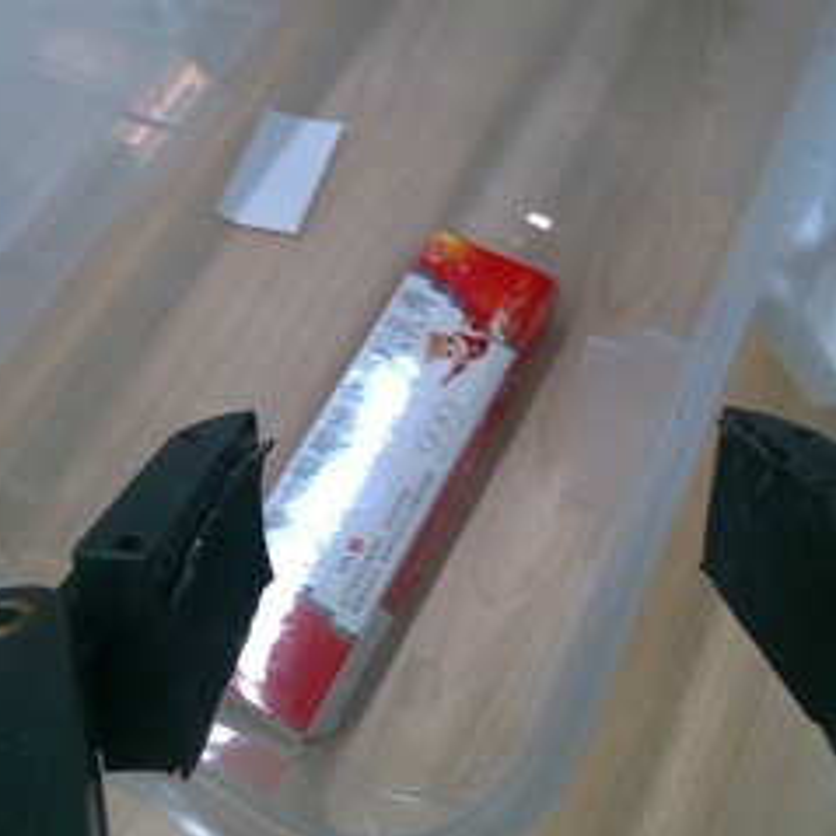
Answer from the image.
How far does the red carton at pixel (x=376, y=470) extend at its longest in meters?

0.139 m.

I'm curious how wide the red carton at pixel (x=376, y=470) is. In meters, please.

0.042 m.

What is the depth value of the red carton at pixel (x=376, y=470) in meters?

0.201 m.

